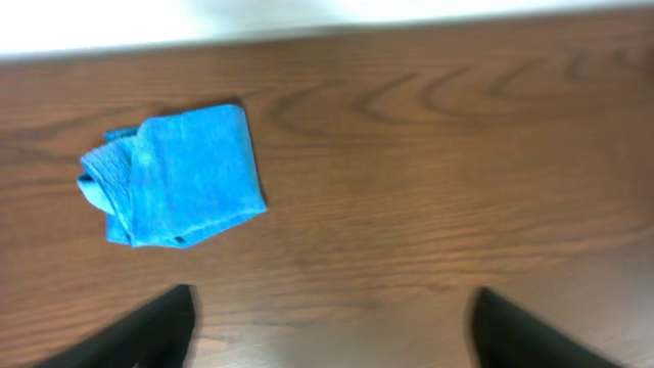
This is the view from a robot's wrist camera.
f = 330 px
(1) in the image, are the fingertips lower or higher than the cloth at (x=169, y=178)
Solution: The fingertips are lower in the image.
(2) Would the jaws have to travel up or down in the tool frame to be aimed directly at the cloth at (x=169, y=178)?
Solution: Shift down.
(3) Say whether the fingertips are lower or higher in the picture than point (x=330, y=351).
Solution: In the picture, the fingertips appear higher than point (x=330, y=351).
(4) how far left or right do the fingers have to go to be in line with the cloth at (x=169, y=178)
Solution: It's 6.7 in to the left.
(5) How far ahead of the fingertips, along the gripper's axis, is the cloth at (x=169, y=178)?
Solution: 9.6 in ahead.
